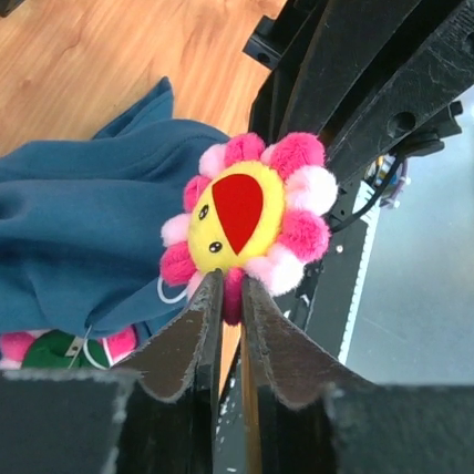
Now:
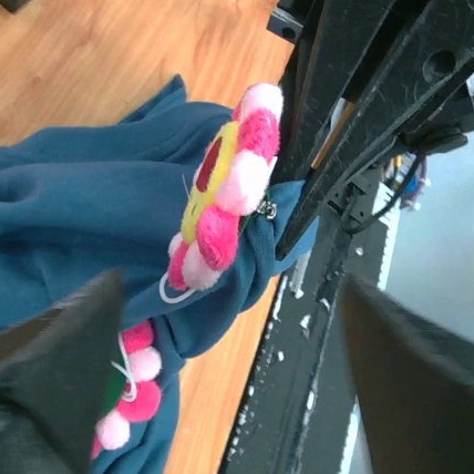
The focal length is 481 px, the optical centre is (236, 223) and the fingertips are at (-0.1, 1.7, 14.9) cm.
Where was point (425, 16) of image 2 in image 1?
[393, 82]
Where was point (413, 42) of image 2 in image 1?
[381, 102]
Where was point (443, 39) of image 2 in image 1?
[406, 102]
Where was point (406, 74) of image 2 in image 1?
[372, 129]
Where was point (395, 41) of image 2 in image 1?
[366, 99]
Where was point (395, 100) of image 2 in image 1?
[361, 150]
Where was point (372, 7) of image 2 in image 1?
[347, 69]
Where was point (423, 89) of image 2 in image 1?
[386, 142]
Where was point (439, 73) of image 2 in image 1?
[401, 129]
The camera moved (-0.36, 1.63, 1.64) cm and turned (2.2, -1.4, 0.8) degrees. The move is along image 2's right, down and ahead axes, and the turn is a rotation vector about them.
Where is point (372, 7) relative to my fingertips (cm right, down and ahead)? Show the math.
In image 1: (347, 69)
Lens distortion: small
Corrected for the turn = (347, 69) rotated by (-2.2, 1.4, -0.8) degrees = (356, 87)
Parallax in y = 87 - 7 = 80 px
Pixels from centre = 87 - 223 = -136 px
Depth = (focal length * move down - pixels from centre * move ahead) / parallax = (481 * 1.63 - (-136) * 1.64) / 80 = (784.03 - (-223.04)) / 80 = 1007.07 / 80 = 12.6 cm
Right of the camera = (x - centre x) * depth / focal length = (372 - 236) * 12.6 / 481 = 3.6 cm
Down from the camera = (y - centre y) * depth / focal length = (7 - 223) * 12.6 / 481 = -5.7 cm
From the fingertips = (right, down, depth) - fingertips = (3.6, -5.7, 12.6) - (-0.1, 1.7, 14.9) = (3.7, -7.4, -2.3) cm
Would closing now pinch that exact spot? no
